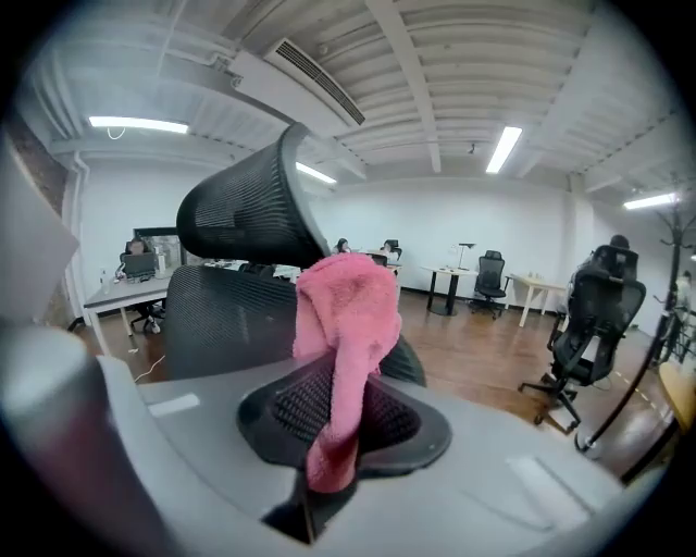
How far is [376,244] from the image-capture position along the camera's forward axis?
12.240ft

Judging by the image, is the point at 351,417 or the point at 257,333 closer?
the point at 351,417

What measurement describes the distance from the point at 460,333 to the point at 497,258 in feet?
5.784

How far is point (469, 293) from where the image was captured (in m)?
2.891

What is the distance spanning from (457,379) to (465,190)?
322.8cm

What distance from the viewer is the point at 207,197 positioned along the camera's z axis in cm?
20.8

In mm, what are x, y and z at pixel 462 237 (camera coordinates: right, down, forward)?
(2233, -704, 2801)

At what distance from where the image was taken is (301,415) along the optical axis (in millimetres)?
70

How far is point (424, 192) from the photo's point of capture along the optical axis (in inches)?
119.67

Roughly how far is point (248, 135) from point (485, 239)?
475.5 centimetres

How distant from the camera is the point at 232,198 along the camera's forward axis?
0.183 metres

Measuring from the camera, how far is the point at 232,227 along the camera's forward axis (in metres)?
0.195

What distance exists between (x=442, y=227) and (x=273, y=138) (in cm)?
365.9

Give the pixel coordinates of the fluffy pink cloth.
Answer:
(346,299)

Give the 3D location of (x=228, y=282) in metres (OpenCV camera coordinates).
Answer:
(-0.160, 0.012, 0.191)

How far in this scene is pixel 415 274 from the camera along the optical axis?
3.383 m

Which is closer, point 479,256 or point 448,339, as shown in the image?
point 448,339

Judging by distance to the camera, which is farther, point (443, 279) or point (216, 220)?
point (443, 279)
